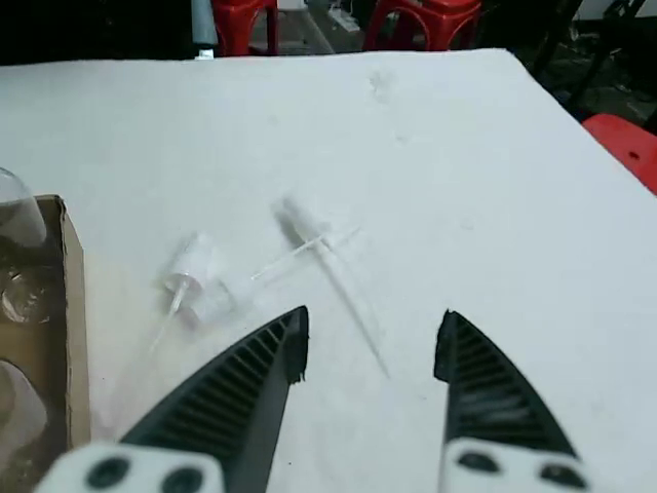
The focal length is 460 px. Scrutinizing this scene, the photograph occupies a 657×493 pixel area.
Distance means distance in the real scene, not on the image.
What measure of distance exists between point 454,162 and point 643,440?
24.2cm

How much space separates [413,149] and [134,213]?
0.231 meters

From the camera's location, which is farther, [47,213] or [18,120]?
[18,120]

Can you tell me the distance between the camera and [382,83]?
0.462 metres

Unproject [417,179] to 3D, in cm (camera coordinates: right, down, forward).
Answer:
(6.6, -5.6, 38.4)

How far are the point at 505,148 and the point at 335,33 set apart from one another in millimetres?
1718

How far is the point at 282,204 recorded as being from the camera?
0.341 metres

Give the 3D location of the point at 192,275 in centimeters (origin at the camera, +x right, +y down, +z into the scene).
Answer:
(-9.1, 1.8, 29.0)

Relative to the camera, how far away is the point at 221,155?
0.362 metres

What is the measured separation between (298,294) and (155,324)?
0.087 m

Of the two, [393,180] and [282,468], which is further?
[393,180]

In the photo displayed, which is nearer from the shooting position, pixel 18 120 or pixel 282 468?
pixel 282 468

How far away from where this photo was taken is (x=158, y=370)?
25.8cm

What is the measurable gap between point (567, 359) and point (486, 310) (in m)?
0.059

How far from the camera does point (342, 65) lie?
0.471 meters

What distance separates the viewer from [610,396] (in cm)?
29.2

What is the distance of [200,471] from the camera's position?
2.83 inches

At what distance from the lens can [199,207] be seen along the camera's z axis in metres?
0.327

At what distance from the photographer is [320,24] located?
77.52 inches

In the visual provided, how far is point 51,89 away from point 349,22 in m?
1.876

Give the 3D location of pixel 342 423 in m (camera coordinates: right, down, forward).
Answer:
(0.002, 0.098, 0.258)
